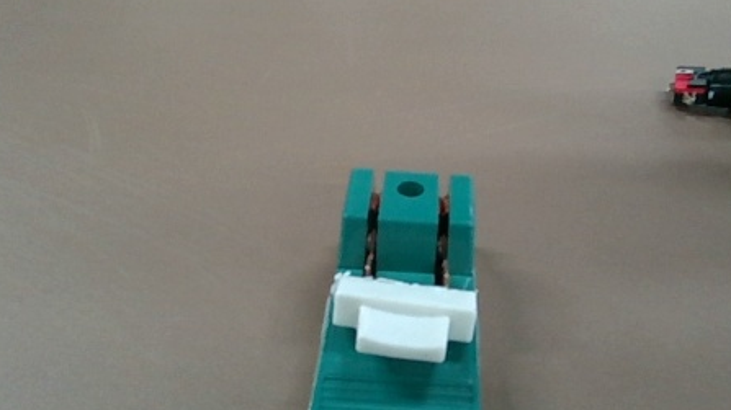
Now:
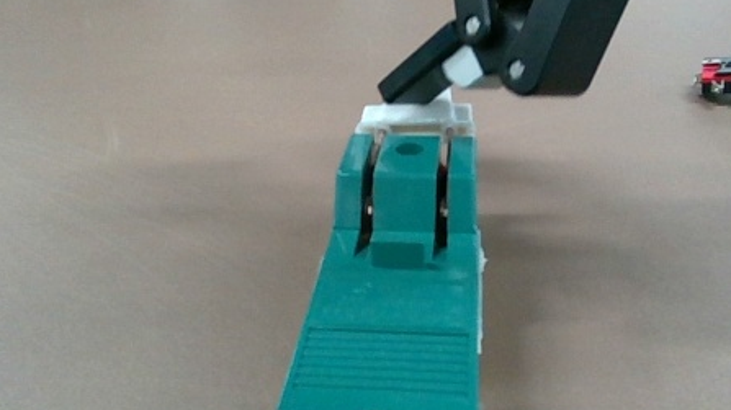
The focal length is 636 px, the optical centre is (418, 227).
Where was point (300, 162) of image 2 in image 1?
[288, 167]
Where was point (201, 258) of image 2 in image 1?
[199, 276]
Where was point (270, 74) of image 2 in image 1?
[250, 60]
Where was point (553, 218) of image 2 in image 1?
[535, 237]
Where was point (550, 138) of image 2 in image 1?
[530, 146]
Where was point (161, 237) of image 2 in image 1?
[156, 251]
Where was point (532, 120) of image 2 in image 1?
[513, 125]
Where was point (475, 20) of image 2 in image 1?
moved
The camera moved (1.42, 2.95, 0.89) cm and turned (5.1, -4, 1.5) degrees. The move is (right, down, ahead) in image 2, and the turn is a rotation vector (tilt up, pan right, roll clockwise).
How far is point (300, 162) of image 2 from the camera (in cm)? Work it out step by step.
Same point in image 1: (288, 167)
Lens distortion: small
Without the rotation = (288, 167) rotated by (-5.1, 4, -1.5) degrees = (333, 227)
Disparity in y = 227 - 162 = 65 px
Pixels from centre = 227 - 227 = 0 px
Depth = (focal length × move down - pixels from centre × move ahead) / disparity = (636 × 2.95 - 0 × 0.89) / 65 = (1876.2 - 0) / 65 = 1876.2 / 65 = 28.9 cm
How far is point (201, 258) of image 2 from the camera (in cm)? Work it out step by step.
Same point in image 1: (199, 276)
Lens distortion: small
Without the rotation = (199, 276) rotated by (-5.1, 4, -1.5) degrees = (248, 337)
Disparity in y = 337 - 258 = 79 px
Pixels from centre = 337 - 227 = 110 px
Depth = (focal length × move down - pixels from centre × move ahead) / disparity = (636 × 2.95 - 110 × 0.89) / 79 = (1876.2 - 97.9) / 79 = 1778.3 / 79 = 22.5 cm
